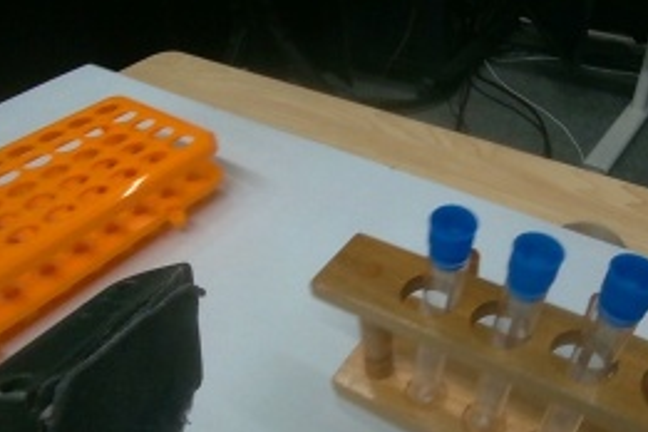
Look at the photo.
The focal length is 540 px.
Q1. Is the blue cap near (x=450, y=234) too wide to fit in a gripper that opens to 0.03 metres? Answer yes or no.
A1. No

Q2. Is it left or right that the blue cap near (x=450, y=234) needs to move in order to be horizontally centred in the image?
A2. Left

